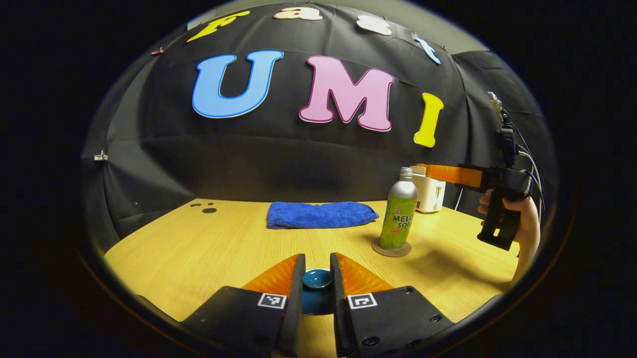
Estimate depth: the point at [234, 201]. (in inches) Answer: 22.6in.
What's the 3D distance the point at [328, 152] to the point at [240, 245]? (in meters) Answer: Looks like 0.438m.
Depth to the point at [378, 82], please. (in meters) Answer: Close to 0.488m.
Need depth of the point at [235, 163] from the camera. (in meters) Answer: 0.507m from the camera.
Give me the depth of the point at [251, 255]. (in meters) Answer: Roughly 0.262m from the viewpoint.
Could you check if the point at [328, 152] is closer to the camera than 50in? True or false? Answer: true
